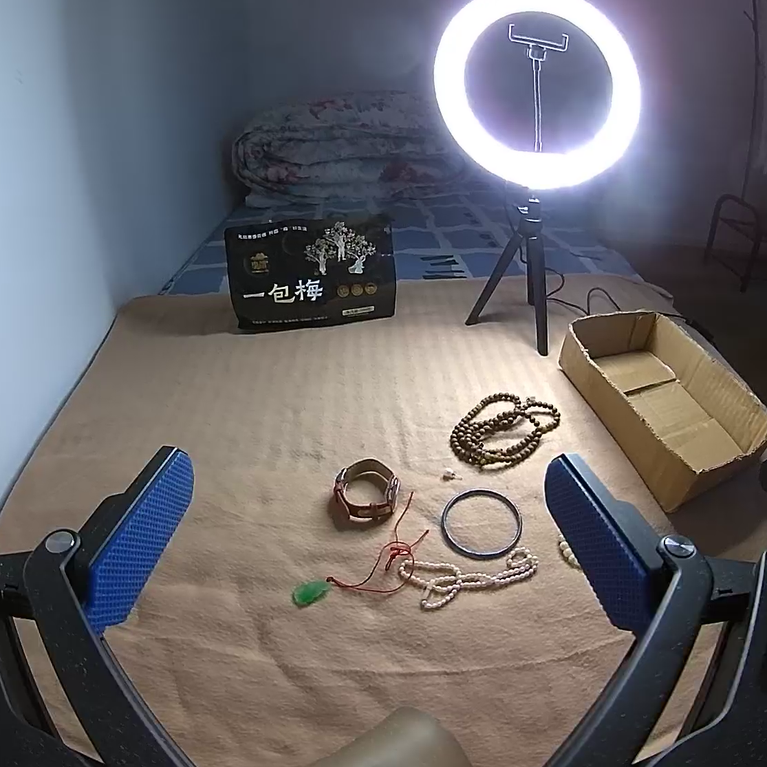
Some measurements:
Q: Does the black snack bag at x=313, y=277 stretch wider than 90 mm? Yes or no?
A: yes
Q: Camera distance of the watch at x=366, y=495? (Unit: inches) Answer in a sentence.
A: In this image, the depth of the watch at x=366, y=495 is roughly 14.0 in.
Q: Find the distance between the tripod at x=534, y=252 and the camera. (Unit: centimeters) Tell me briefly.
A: The depth of the tripod at x=534, y=252 is 50.7 cm.
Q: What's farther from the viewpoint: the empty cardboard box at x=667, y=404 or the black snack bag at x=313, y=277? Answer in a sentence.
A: Looking at the empty cardboard box at x=667, y=404 and the black snack bag at x=313, y=277, the one further back is the black snack bag.
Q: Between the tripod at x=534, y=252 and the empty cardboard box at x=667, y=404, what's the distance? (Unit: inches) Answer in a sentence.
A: Measured point to point, the tripod at x=534, y=252 and the empty cardboard box at x=667, y=404 are 10.2 in apart.
